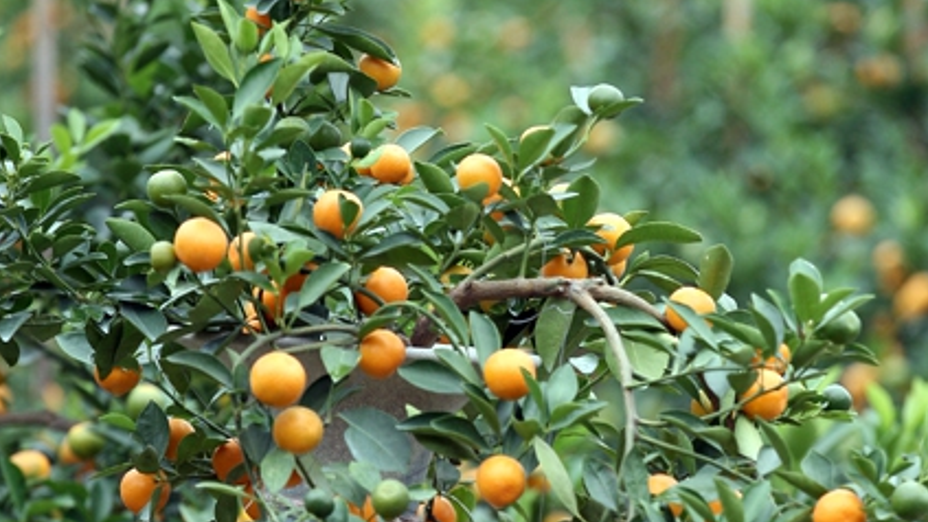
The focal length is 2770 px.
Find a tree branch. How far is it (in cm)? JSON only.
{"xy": [551, 290], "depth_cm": 176.3}
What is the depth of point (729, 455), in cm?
179.7
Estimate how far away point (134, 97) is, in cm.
230.9
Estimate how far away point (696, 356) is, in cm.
177.4
